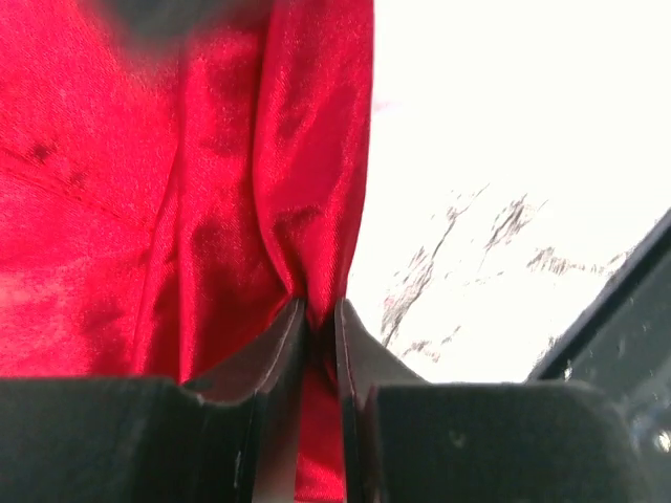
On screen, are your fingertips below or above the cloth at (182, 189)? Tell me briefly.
In the frame, the fingertips are below the cloth at (182, 189).

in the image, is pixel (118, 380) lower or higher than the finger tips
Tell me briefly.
In the image, pixel (118, 380) appears lower than the finger tips.

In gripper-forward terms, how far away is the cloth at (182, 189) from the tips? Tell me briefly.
Approx. 21 millimetres.

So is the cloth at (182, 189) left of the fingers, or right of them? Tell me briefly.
I'm going with left.

